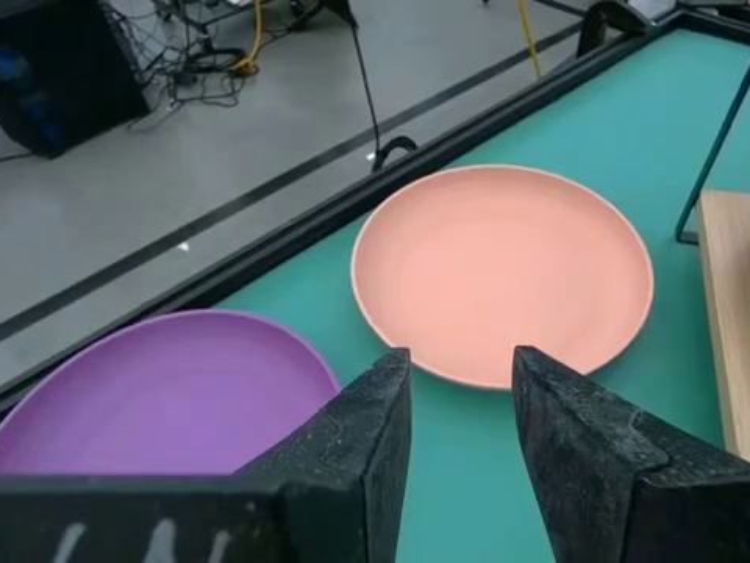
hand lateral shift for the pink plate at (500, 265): 0.046 meters to the right
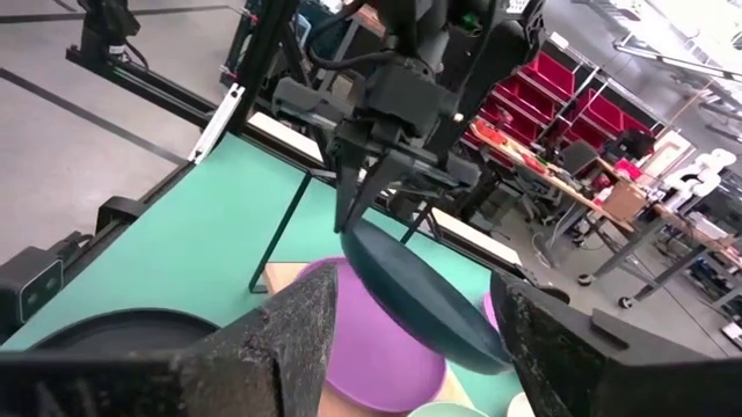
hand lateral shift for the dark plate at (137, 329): 0.220 meters to the left
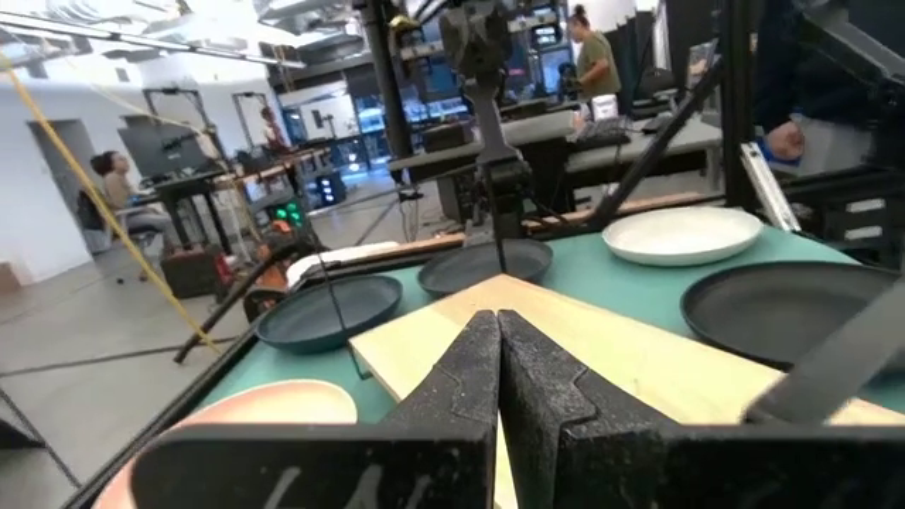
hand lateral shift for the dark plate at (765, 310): 0.277 meters to the right
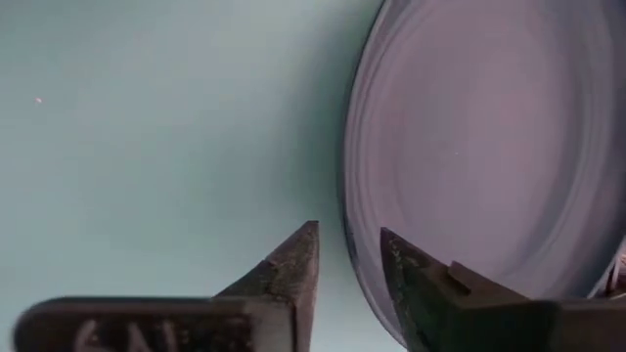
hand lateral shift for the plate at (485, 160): 0.070 meters to the right
